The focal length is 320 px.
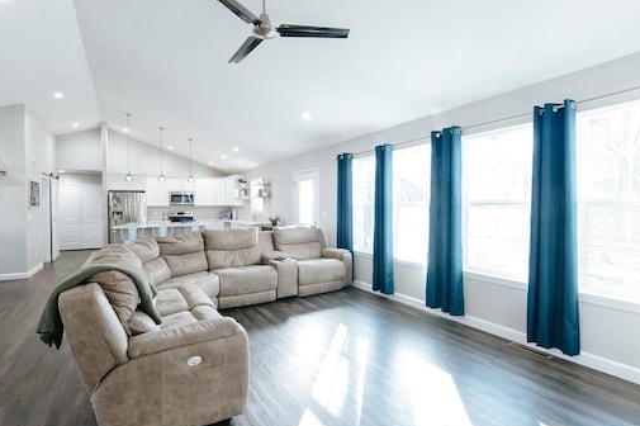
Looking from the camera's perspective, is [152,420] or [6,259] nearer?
[152,420]

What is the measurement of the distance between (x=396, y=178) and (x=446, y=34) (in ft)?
7.73

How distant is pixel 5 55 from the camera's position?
12.6 ft

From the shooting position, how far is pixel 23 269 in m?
5.54

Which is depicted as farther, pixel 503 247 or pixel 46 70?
pixel 46 70

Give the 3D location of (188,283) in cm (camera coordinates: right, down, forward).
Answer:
(-156, 82, 372)

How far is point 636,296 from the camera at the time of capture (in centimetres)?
276

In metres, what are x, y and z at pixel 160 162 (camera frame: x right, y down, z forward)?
(-4.96, -1.55, 9.64)

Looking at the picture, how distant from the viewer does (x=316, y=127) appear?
18.0 feet

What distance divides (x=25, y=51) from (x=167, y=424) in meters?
4.87

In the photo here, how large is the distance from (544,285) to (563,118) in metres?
1.48

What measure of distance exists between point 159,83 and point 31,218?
3.76 metres

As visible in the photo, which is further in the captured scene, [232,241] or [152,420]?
[232,241]

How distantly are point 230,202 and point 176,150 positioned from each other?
2.23 metres

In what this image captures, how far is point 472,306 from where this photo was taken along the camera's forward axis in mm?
3816

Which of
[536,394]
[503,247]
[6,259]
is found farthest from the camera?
[6,259]

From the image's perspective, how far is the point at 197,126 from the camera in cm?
678

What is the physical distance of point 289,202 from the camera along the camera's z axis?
7620 millimetres

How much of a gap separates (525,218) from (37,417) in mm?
4362

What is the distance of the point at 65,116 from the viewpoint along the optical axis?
6.73 m

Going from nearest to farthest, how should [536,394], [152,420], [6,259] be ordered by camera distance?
[152,420], [536,394], [6,259]

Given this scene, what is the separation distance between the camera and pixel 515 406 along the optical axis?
2.32 metres

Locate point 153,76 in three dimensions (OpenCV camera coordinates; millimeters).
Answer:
(-2554, -2087, 4755)
